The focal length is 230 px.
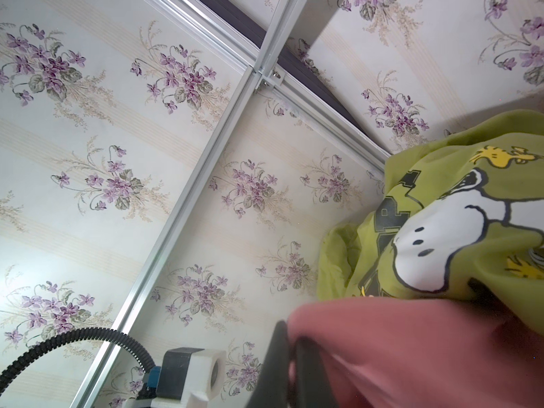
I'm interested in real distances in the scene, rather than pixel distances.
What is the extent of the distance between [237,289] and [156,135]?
33.3 centimetres

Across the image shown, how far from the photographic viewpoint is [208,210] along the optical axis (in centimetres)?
48.1

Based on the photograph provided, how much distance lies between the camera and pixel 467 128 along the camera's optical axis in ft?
1.177

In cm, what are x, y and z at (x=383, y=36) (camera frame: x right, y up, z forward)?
(17.2, 24.0, 33.7)

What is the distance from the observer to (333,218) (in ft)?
1.820

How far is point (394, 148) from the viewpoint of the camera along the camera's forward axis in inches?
20.53

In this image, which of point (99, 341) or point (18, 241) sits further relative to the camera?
point (99, 341)

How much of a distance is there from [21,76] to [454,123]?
71.0cm

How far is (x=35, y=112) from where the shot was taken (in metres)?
0.400

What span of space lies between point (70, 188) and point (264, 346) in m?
0.479

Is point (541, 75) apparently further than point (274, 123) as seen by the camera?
No

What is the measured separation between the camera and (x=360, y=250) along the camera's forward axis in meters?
0.434

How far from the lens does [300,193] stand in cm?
52.9

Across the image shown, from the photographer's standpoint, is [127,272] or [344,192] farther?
[344,192]

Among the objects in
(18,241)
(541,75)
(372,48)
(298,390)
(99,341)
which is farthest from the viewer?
(99,341)

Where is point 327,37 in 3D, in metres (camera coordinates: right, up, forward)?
(0.102, 0.279, 0.402)

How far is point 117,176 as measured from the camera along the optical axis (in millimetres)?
437

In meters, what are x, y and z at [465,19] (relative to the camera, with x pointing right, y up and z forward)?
(0.232, 0.207, 0.255)

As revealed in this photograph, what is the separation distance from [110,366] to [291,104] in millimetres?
569

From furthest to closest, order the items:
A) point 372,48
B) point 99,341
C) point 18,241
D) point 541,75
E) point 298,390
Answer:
1. point 99,341
2. point 18,241
3. point 372,48
4. point 541,75
5. point 298,390

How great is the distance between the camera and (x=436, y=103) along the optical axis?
0.366 metres

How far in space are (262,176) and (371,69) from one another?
11.14 inches

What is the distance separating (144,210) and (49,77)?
0.244 m
